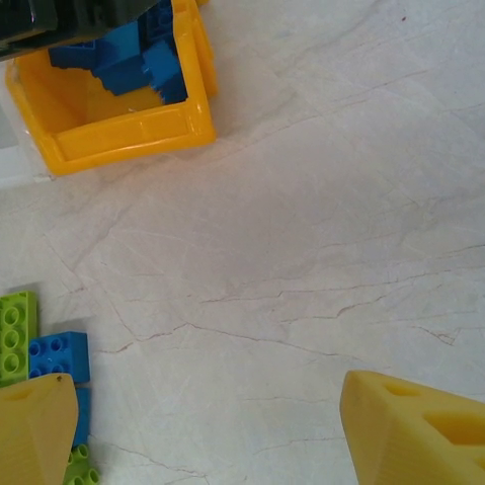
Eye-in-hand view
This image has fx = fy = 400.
Prompt: In this photo, is the gripper on the right or the left side of the blue lego located at [62, 352]?
Response: Right.

Prompt: So if the orange-yellow bin located at [85, 128] were to go to where the lime green brick located at [13, 322] is, what's that move in the camera's left/right, up/down and forward/back?
Response: Left: 5.7 centimeters; down: 13.1 centimeters; forward: 2.0 centimeters.

Prompt: Vertically in the image, from the orange-yellow bin located at [85, 128] to the blue lego located at [62, 352]: up or down?
Response: Down.

